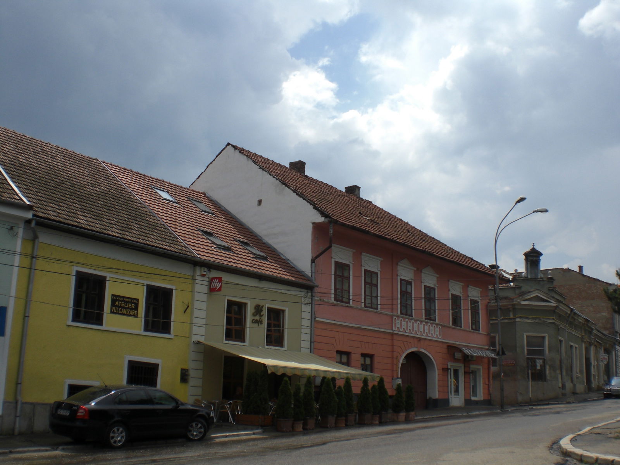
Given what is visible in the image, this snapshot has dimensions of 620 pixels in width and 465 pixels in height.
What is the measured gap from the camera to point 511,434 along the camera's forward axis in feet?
53.3

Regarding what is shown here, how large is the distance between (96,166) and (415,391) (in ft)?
54.3

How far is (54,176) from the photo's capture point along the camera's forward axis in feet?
63.7

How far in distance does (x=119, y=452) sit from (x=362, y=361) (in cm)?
1418

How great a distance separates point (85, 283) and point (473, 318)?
2232cm

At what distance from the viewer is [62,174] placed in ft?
65.8

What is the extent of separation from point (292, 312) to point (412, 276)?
8.25 m

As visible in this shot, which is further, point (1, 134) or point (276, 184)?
point (276, 184)

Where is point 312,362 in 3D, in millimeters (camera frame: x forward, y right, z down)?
(21297, 69, 4245)

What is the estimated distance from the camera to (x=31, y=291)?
15.9 meters

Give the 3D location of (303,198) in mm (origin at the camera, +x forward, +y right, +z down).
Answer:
(25328, -233, -1313)

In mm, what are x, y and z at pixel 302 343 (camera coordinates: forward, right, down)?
(23422, -271, 3961)

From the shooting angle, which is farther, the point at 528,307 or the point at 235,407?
the point at 528,307

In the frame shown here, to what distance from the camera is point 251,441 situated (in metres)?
15.6

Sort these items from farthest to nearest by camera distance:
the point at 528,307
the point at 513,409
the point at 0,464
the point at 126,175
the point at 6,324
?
the point at 528,307 → the point at 513,409 → the point at 126,175 → the point at 6,324 → the point at 0,464

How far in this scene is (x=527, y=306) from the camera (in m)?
41.2

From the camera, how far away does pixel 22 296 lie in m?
15.8

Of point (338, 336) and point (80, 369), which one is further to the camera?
point (338, 336)

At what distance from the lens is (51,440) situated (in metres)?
14.4

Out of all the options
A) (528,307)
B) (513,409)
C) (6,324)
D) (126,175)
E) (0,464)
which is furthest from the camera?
(528,307)

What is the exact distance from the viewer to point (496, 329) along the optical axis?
42062mm

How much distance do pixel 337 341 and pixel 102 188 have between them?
1022 centimetres

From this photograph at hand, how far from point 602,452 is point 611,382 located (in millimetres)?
30002
